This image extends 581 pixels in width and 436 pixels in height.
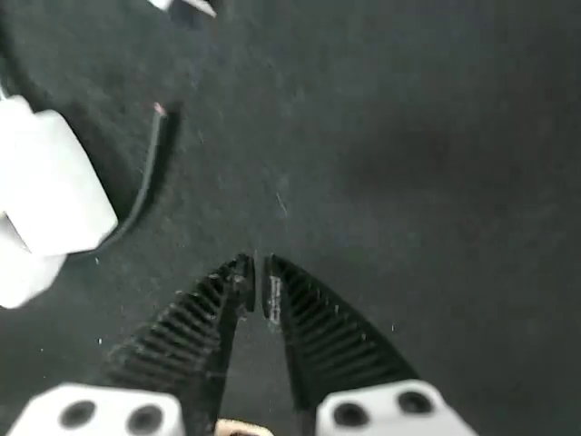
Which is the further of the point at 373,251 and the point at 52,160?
the point at 373,251

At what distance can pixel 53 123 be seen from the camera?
5.61 inches

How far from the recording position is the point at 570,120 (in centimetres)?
14.2

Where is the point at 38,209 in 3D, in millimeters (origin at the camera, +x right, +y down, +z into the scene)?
(-89, -1, 149)

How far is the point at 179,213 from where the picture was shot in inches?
6.64

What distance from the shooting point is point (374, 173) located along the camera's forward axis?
156 millimetres

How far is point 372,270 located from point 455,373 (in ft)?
0.26

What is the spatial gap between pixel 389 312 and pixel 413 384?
0.375 ft

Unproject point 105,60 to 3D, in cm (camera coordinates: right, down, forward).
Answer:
(-6.0, -5.1, 13.9)

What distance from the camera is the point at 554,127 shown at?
0.471ft

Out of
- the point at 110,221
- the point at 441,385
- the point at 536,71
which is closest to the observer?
the point at 536,71

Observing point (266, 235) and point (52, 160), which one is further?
point (266, 235)

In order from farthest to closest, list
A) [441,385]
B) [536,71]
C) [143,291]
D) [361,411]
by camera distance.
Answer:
[441,385], [143,291], [536,71], [361,411]

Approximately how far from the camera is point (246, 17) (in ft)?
0.43

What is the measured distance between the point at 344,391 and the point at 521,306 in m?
0.14

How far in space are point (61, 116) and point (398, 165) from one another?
4.85 inches

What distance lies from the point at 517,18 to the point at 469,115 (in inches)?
1.25

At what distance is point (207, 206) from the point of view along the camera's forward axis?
167 mm

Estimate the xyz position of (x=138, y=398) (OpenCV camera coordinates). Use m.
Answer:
(-0.027, 0.035, 0.077)

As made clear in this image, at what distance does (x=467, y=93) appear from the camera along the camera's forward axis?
5.48 inches

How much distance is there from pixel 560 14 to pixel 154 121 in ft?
0.45

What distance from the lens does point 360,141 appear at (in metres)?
0.15

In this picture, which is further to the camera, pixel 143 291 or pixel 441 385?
pixel 441 385
